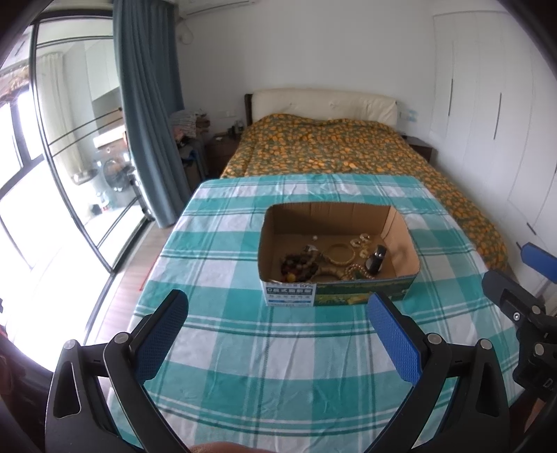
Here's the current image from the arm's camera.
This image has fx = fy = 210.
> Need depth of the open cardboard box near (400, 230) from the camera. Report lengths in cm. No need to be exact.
about 41 cm
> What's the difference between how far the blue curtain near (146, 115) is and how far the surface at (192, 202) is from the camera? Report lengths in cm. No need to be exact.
about 61 cm
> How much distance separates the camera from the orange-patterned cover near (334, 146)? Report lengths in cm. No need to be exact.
about 180 cm
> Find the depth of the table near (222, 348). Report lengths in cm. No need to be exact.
about 32 cm
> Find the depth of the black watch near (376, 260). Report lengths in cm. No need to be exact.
about 38 cm
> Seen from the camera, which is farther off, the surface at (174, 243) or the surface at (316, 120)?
the surface at (316, 120)
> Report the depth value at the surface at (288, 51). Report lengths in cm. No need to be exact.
about 174 cm
